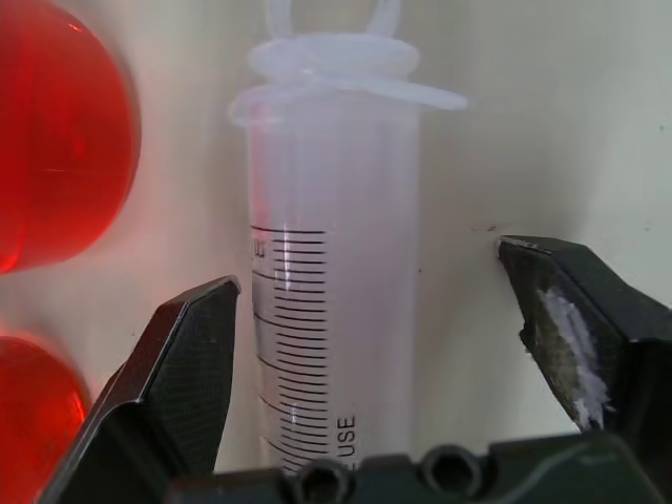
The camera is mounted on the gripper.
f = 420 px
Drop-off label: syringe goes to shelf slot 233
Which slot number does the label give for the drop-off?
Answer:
Slot 233
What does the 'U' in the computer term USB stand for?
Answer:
Universal
Say the depth of the surface at [155, 337].
Answer:
That's 7.1 centimetres.
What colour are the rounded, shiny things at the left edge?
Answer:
They are bright red.
How far off is the syringe @ [331, 316] from whoever took this picture?
Answer:
Roughly 8.6 centimetres.
How much farther into the scene does the surface at [59, 303] lie than the surface at [355, 401]?
Answer:
By about 4.8 centimetres.
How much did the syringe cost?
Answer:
I can't tell its price from a photo.
What distance separates the surface at [209, 184] from the camera?
Answer:
11.7 centimetres from the camera.
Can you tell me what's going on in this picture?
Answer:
A translucent plastic syringe with black markings lies on a pale surface between two black gripper fingers, with two shiny red objects off to the left.
